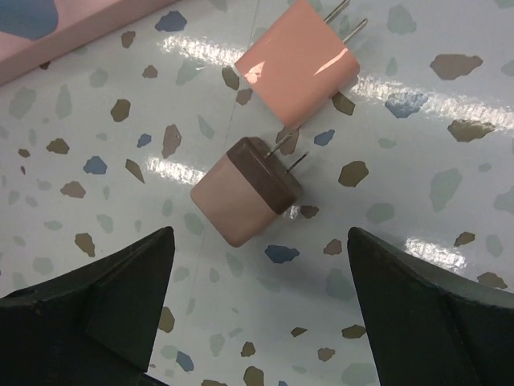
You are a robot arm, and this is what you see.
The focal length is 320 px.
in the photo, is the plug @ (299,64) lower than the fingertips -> no
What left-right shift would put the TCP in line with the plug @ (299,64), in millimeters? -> right 17 millimeters
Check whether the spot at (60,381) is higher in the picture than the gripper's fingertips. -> no
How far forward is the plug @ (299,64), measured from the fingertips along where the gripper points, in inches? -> about 2.0 inches
